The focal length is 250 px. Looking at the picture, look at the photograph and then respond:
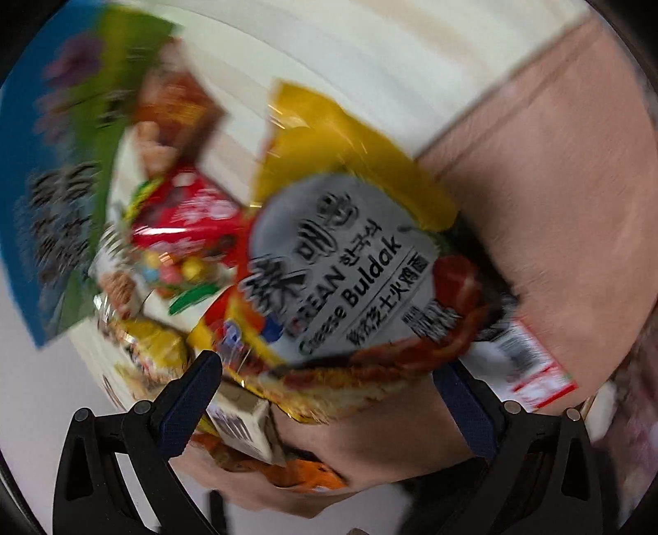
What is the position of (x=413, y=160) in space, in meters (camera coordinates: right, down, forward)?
(0.031, -0.042, 0.080)

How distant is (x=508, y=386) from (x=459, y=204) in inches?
3.88

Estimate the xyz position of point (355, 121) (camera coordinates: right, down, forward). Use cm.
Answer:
(1.0, -5.7, 8.0)

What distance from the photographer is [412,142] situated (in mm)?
78

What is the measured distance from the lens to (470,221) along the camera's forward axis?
0.081 m

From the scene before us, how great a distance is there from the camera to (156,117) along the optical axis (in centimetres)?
10.1

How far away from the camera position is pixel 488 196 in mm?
75

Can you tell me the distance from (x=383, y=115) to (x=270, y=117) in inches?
1.78

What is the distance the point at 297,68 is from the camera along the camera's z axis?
0.250ft

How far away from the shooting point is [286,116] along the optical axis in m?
0.084

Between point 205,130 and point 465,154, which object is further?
point 205,130

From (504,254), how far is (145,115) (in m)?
0.205

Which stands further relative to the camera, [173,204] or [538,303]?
[173,204]

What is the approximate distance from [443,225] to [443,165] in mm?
22

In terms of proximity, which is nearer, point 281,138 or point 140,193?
point 281,138

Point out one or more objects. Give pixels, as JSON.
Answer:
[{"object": "Cheese Buldak noodle packet", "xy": [349, 263]}]

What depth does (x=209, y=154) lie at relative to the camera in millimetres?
101

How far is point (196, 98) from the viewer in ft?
0.301
